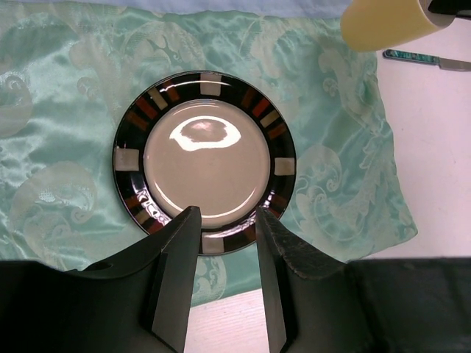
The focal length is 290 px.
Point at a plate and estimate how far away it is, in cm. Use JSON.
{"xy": [203, 141], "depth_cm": 36.1}
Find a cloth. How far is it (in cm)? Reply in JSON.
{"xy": [77, 62], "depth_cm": 32.7}
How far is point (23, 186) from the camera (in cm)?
30.4
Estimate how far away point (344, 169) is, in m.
0.420
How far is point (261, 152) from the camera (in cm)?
38.1
